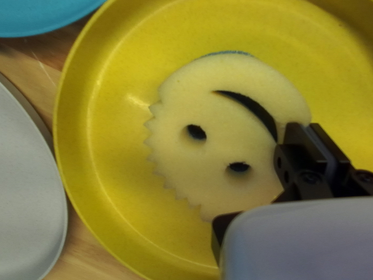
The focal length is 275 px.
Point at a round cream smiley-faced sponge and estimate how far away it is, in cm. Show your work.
Position in the image: (223, 150)
Endpoints: (176, 195), (276, 70)
Apparent size = √((276 − 176)² + (195 − 70)²) = 160 px
Physical size ≈ 10.1 cm
Depth = focal length × physical size / apparent size = 275 × 10.1 / 160 = 17.4 cm
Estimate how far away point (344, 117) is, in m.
0.188
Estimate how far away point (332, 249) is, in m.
0.065
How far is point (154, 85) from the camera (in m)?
0.196
